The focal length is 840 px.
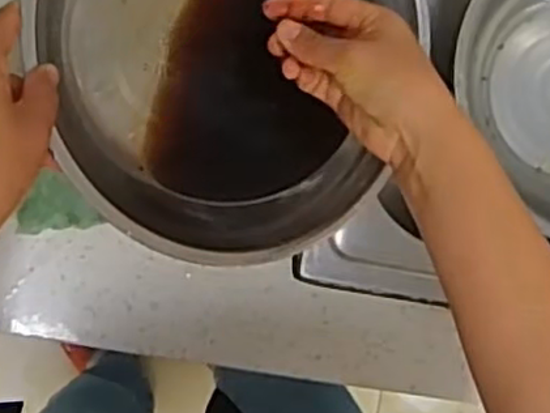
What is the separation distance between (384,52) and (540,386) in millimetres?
182

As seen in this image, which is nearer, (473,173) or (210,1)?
(473,173)

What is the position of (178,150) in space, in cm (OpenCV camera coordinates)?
(-6.3, -3.6, 54.1)

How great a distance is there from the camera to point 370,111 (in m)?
0.456

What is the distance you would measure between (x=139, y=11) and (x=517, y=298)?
280 mm

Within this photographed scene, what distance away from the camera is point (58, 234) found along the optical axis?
54.1 centimetres

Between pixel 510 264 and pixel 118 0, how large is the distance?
0.901 feet

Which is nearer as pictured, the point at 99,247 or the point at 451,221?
the point at 451,221

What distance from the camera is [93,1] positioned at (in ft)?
1.627

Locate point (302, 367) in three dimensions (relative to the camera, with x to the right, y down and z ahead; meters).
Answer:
(0.018, 0.109, 0.580)

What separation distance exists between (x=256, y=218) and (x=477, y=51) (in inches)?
13.14

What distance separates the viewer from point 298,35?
0.475 metres

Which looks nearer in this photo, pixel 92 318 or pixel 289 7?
pixel 289 7

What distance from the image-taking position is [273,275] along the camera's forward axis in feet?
1.876

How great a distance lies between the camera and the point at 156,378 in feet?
4.012

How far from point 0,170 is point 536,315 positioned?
24.7 cm

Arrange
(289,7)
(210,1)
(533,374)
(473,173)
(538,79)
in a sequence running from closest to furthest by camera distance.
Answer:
(533,374)
(473,173)
(289,7)
(210,1)
(538,79)

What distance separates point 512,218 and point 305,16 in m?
0.168

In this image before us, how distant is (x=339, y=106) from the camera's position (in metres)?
0.494

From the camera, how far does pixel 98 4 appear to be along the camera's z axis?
499 millimetres

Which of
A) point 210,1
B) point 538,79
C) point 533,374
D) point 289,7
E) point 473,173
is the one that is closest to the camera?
point 533,374

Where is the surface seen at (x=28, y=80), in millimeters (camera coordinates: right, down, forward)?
(-121, -62, 403)

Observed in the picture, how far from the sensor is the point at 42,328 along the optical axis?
1.788 feet
